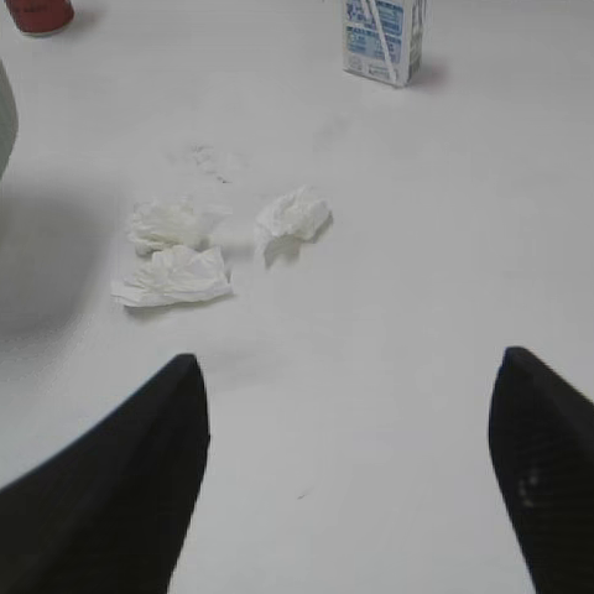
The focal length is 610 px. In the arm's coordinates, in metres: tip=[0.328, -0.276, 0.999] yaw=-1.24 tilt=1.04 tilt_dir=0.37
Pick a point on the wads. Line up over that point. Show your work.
Wads: at (172, 279)
Where the gripper would land: (380, 572)
Offset right in the image ≈ -0.119 m
Offset up in the image ≈ 0.165 m
Image right, in the arm's axes = (cos(yaw), sin(yaw)) = (cos(-1.24), sin(-1.24)) = (0.325, -0.946)
Image up, in the arm's axes = (-sin(yaw), cos(yaw)) = (0.946, 0.325)
Move = offset right × image right + offset up × image up = -0.119 × (0.325, -0.946) + 0.165 × (0.946, 0.325) = (0.117, 0.166) m
Goal = tip + move = (0.328, -0.276) + (0.117, 0.166) = (0.445, -0.110) m
Length of the move = √(0.117² + 0.166²) = 0.203 m
Lined up before moving (within 0.02 m)? 0.203 ≥ 0.02, so no
